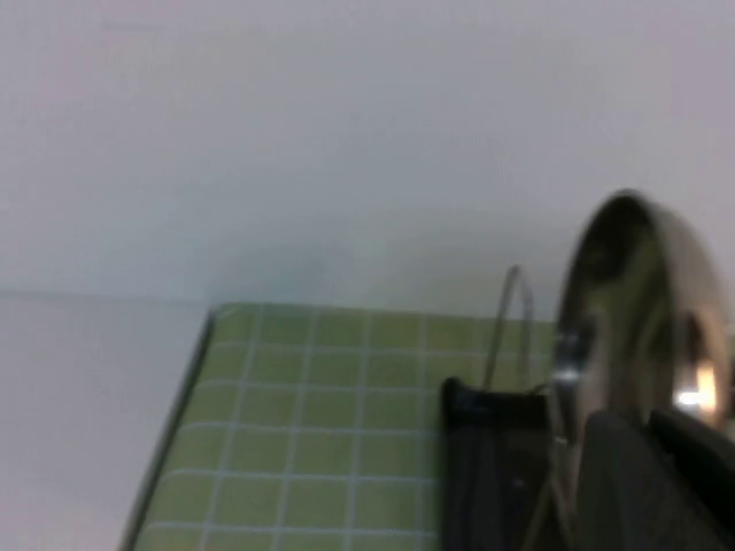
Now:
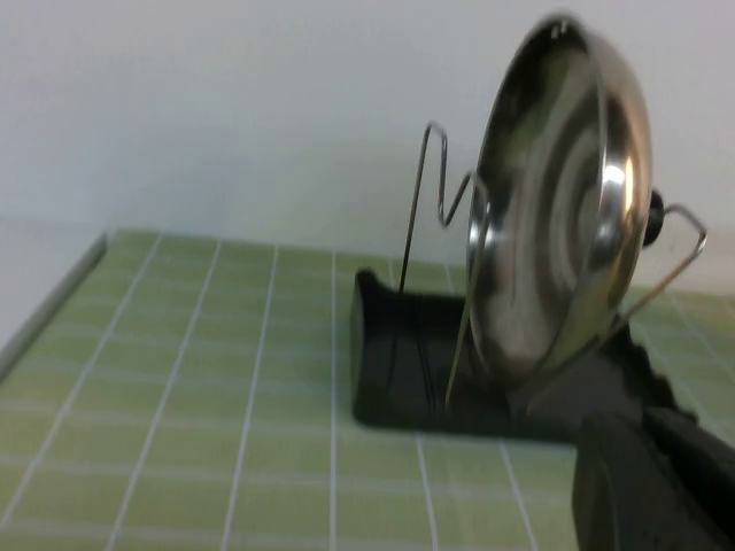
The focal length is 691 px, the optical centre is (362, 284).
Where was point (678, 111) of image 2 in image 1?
out of view
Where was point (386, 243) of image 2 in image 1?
[474, 309]
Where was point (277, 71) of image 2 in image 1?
[361, 178]
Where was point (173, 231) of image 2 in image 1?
[274, 303]
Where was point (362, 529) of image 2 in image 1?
out of view
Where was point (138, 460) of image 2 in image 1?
out of view
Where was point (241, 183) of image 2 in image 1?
[333, 266]
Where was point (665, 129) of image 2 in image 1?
out of view
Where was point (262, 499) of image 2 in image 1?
out of view
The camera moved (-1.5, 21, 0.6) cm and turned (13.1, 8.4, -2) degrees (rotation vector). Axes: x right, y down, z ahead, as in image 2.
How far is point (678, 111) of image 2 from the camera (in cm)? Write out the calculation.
Match in image 1: out of view, so can't triangulate
Depth ≈ 56.7 cm
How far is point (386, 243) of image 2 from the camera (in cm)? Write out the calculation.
Match in image 1: (474, 309)
Lens distortion: small
Corrected for the turn = (474, 309) rotated by (-13.1, -8.4, 2) degrees = (370, 472)
Shift in y = 472 - 243 = 229 px
Pixels from centre = 472 - 284 = 188 px
Depth = (focal length * move down - pixels from centre * move ahead) / shift = (691 * 21 - 188 * 0.6) / 229 = (14511 - 112.8) / 229 = 14398.2 / 229 = 62.9 cm
